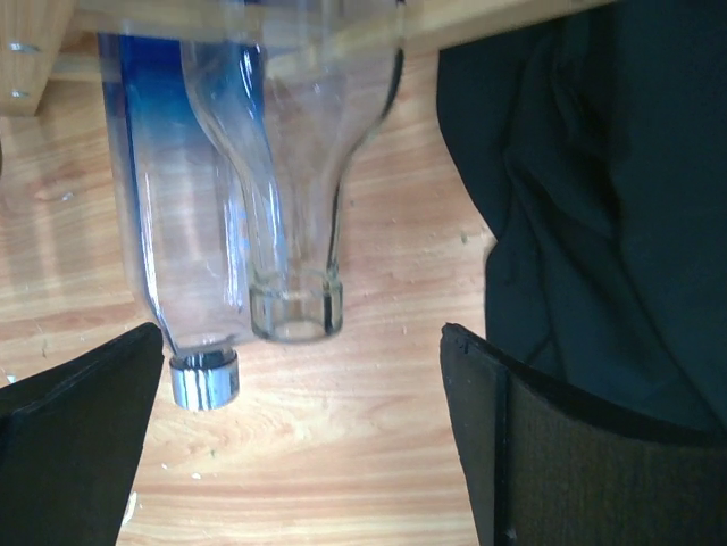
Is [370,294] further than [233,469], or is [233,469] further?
[233,469]

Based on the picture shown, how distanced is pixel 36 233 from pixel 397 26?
1.012ft

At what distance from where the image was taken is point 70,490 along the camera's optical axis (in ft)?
0.29

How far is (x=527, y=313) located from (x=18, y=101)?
0.956 ft

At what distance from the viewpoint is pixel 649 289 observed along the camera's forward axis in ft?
0.81

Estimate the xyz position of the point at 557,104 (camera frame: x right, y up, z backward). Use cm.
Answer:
(8.9, 7.8, -23.4)

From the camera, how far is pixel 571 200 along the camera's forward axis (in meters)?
0.25

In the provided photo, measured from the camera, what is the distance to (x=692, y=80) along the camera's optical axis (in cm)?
18.6

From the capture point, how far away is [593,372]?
264 millimetres

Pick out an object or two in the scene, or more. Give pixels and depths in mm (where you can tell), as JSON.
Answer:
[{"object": "blue-tinted bottle", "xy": [173, 228], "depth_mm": 205}, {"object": "clear glass bottle", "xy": [299, 170]}]

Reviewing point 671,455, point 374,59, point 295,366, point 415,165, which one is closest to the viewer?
point 671,455

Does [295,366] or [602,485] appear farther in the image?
[295,366]

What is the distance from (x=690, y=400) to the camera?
0.27 meters

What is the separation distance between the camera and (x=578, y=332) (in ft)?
0.86

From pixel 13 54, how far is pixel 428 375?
0.837 ft

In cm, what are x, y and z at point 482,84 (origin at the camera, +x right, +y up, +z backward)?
(5.9, 9.4, -24.9)

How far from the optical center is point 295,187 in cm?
14.9

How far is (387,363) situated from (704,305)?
0.534 feet
